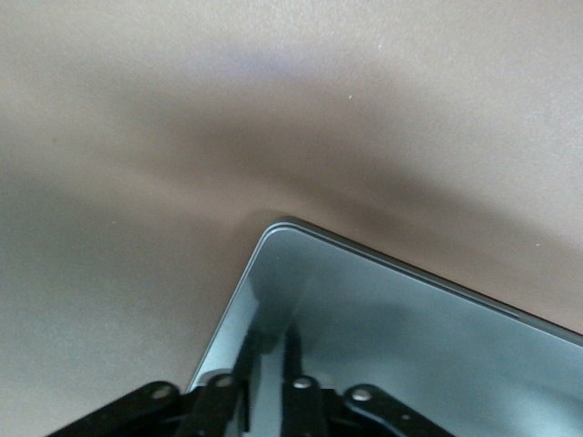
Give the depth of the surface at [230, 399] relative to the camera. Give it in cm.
10.8

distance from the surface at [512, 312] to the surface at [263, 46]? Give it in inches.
6.3

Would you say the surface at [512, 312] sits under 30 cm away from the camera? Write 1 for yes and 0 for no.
1

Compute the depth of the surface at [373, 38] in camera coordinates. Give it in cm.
11.3

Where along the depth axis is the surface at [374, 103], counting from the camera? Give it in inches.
4.8

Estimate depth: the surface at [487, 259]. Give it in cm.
15.4

